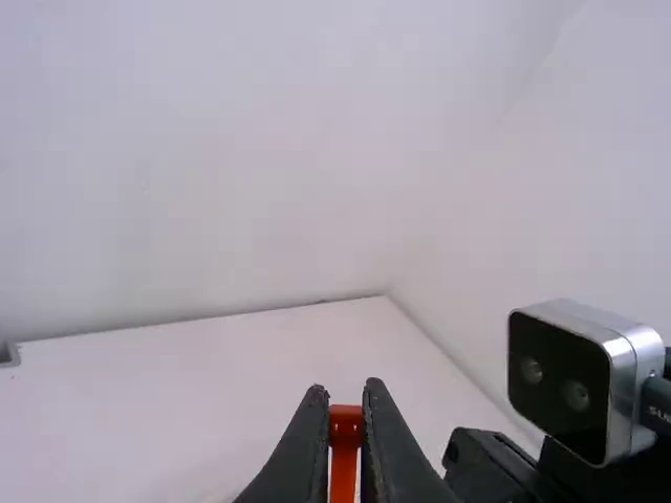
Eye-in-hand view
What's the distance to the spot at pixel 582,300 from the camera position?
804mm.
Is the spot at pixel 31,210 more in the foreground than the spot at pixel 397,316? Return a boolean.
True
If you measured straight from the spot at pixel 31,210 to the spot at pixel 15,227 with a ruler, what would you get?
24mm.
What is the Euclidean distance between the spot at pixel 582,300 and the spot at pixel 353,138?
555mm.
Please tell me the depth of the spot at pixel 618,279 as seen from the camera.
768mm.
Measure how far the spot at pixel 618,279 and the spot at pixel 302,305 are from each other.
607mm.
